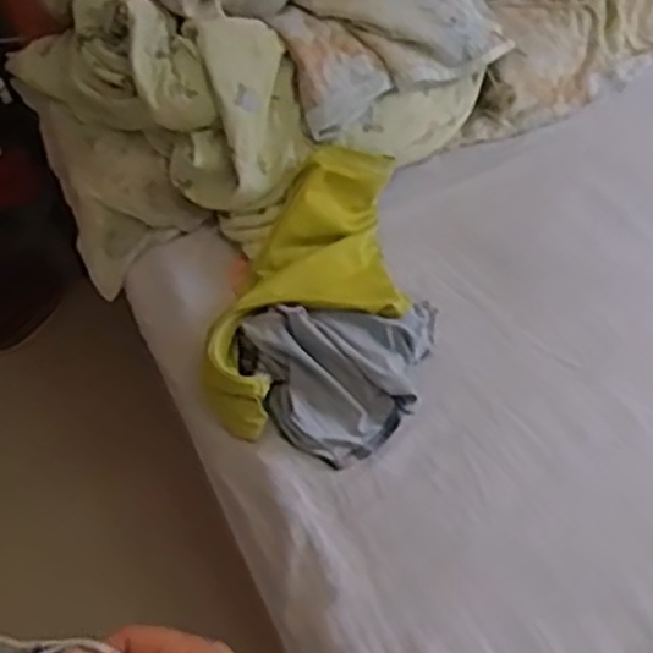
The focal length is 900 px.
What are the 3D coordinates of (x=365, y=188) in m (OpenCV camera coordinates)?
(0.052, -0.184, 1.197)

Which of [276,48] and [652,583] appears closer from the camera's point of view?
[652,583]

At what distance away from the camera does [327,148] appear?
3.836ft

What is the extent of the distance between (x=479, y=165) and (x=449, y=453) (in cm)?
47.0

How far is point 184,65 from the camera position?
1135 millimetres

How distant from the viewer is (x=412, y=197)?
1.241 metres

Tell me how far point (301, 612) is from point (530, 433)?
0.326 metres

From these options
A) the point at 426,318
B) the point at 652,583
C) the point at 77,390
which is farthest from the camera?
the point at 77,390

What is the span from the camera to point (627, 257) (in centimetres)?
117.2

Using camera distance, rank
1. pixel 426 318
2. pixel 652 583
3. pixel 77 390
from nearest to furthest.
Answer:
pixel 652 583 → pixel 426 318 → pixel 77 390

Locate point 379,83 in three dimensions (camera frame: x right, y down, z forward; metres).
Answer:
(0.071, -0.323, 1.190)

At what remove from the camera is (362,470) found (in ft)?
3.326

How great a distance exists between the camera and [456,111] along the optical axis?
1.285 meters

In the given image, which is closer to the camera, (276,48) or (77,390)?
(276,48)

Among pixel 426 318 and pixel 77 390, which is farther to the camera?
pixel 77 390

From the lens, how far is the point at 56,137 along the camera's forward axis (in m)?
1.376

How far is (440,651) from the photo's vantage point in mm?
898

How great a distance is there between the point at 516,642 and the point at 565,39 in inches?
35.62

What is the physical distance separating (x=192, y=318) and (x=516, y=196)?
482mm

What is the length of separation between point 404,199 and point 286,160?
17.9 centimetres

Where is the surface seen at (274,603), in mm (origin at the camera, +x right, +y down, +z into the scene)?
(-57, 307, 992)

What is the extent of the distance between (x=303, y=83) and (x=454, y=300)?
0.341 m

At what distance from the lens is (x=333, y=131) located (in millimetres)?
1171
